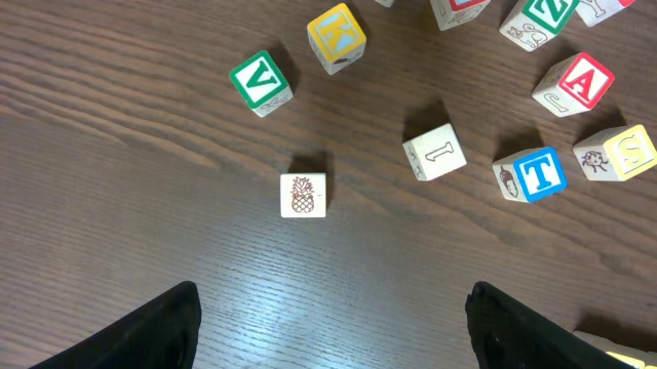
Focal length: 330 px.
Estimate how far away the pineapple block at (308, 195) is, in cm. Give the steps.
Real size ≈ 3.0 cm
Edge pixels: (280, 195), (325, 195)
Size in the image = 325 - 280 = 45 px
Depth = focal length · real size / size in the image = 330 · 3.0 / 45 = 22.0 cm
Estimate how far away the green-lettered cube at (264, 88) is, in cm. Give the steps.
Real size ≈ 3.7 cm
Edge pixels: (245, 60), (276, 106)
Size in the image = √((276 - 245)² + (106 - 60)²) = 55 px
Depth = focal length · real size / size in the image = 330 · 3.7 / 55 = 22.2 cm
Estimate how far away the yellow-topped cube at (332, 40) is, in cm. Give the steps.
Real size ≈ 3.4 cm
Edge pixels: (315, 52), (359, 24)
Size in the image = √((359 - 315)² + (52 - 24)²) = 52 px
Depth = focal length · real size / size in the image = 330 · 3.4 / 52 = 21.6 cm
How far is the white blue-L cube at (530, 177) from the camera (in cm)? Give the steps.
Real size ≈ 3.4 cm
Edge pixels: (521, 152), (539, 199)
Size in the image = √((539 - 521)² + (199 - 152)²) = 50 px
Depth = focal length · real size / size in the image = 330 · 3.4 / 50 = 22.4 cm
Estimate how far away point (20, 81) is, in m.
0.25
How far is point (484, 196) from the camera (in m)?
0.26
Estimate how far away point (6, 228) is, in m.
0.26
